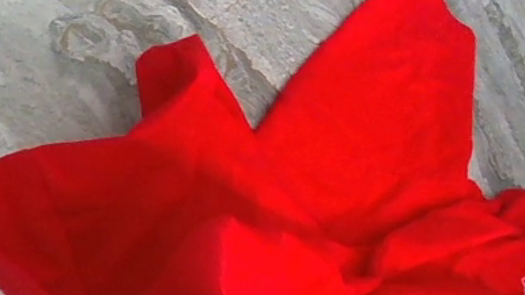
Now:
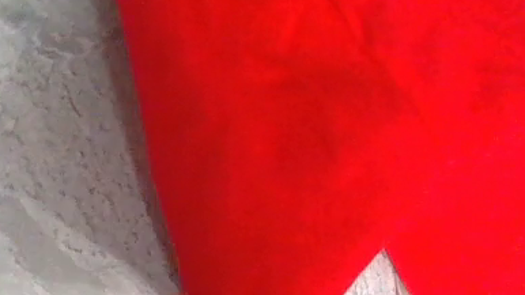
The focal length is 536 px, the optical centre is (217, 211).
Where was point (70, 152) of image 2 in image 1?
out of view
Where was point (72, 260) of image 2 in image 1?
out of view
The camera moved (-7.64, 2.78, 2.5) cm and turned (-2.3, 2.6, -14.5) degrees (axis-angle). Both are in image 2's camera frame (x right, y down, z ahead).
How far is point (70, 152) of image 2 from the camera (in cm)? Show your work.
In image 1: out of view, so can't triangulate
Depth by eye ~ 17.4 cm
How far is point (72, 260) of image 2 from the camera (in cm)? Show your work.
In image 1: out of view, so can't triangulate
Depth by eye ~ 18.0 cm
